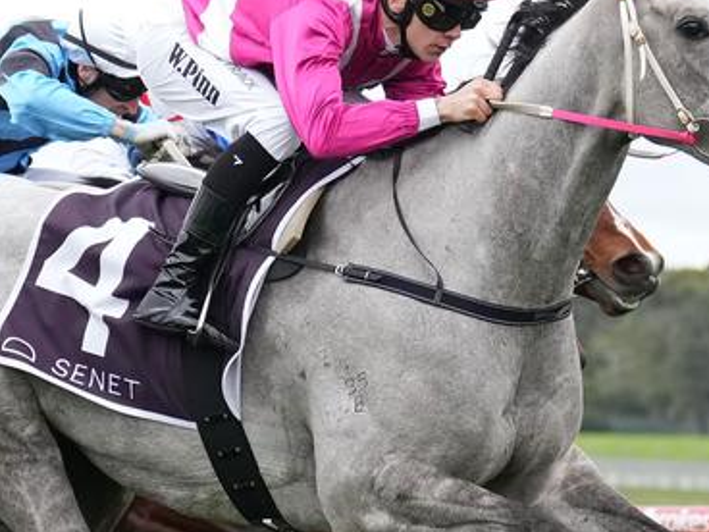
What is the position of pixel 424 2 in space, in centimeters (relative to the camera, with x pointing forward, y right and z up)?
(1112, 17, 63)

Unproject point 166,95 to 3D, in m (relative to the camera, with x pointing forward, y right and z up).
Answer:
(12.43, -0.50, 0.46)

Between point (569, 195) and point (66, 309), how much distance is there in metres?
1.61

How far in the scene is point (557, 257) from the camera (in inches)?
424

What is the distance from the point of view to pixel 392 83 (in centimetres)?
1193

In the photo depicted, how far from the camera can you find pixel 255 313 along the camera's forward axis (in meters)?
11.2

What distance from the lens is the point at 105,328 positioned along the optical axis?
11.6 metres

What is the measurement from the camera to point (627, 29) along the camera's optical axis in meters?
10.4

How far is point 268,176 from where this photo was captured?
37.2 ft

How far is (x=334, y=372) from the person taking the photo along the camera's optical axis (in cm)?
1078

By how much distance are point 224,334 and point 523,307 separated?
872 millimetres

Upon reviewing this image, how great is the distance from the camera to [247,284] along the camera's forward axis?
11171mm

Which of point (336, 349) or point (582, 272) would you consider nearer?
point (336, 349)

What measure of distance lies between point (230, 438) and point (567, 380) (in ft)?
2.94

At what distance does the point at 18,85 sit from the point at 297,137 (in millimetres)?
3225

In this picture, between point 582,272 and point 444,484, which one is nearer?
point 444,484

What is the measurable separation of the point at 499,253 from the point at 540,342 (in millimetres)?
229

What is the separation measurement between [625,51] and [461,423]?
92 centimetres

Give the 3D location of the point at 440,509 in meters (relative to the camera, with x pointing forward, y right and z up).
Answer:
(10.43, 0.19, -0.55)

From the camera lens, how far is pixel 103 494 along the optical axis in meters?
12.7
